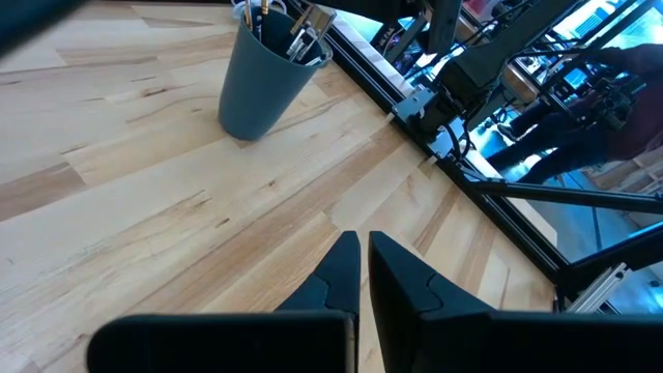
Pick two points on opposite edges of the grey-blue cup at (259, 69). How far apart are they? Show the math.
True size ≈ 12.3 cm
Opposite edges: (219, 121), (289, 31)
Apparent size = √((289 − 219)² + (121 − 31)²) = 114 px
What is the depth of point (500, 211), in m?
0.593
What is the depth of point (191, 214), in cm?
30.0
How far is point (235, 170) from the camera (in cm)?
35.6
